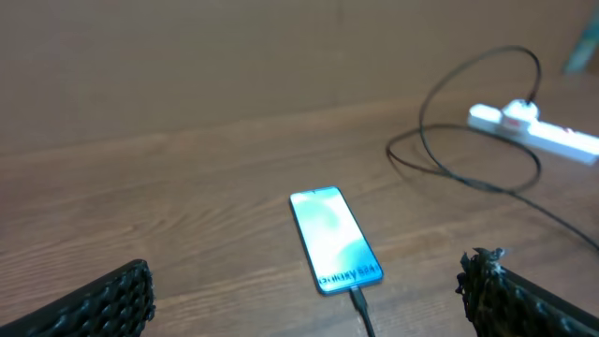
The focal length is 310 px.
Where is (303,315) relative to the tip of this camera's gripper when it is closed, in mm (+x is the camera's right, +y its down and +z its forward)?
(4, 114, 213)

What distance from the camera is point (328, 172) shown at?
492mm

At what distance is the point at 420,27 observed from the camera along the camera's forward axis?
64.5 cm

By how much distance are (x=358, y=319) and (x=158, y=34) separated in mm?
524

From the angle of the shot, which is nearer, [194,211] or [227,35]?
[194,211]

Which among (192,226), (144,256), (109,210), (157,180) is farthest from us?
(157,180)

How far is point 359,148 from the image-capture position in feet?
1.800

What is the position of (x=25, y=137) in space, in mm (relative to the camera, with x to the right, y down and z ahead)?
(-488, -57, 535)

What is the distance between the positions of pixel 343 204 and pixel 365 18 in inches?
15.63

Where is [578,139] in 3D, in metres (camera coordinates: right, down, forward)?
(0.476, -0.050, 0.515)

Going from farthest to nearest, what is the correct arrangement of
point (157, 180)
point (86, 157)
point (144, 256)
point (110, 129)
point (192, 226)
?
1. point (110, 129)
2. point (86, 157)
3. point (157, 180)
4. point (192, 226)
5. point (144, 256)

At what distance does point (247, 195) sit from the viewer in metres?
0.453

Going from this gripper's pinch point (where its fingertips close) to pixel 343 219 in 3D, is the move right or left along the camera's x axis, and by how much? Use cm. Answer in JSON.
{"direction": "right", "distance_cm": 5.7}

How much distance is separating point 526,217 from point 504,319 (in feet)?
1.377

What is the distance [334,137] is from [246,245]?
0.287 m

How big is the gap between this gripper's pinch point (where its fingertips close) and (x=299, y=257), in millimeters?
277

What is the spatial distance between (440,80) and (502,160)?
0.303 m

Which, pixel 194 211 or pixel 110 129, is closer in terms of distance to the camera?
pixel 194 211

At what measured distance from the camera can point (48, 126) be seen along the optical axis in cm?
53.7

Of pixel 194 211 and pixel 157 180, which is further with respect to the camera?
pixel 157 180

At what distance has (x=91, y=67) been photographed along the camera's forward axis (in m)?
0.507

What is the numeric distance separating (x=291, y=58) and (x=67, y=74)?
388mm

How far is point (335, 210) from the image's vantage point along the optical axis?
0.413 metres

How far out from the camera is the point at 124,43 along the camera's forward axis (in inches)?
19.78

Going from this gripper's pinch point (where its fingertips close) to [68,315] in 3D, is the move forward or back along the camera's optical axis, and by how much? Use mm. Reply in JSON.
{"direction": "back", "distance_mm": 37}

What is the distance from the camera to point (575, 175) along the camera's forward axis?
1.572 ft

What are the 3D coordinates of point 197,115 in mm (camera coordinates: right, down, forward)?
(-207, -108, 608)
